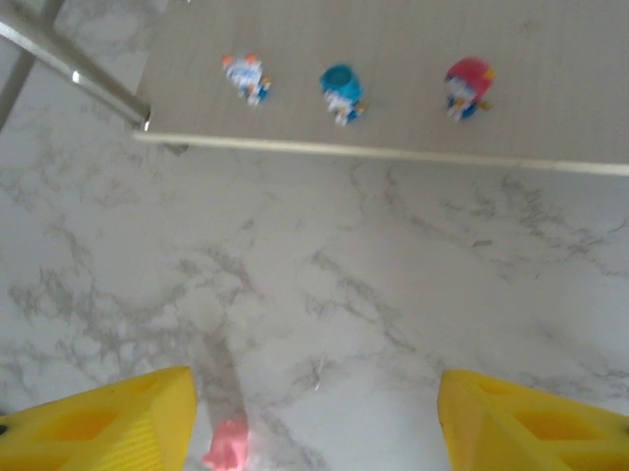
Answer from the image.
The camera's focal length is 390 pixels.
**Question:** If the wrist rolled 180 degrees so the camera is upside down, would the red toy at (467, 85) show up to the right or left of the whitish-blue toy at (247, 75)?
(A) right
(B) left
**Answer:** B

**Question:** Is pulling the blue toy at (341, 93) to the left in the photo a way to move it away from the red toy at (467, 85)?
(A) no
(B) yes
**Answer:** B

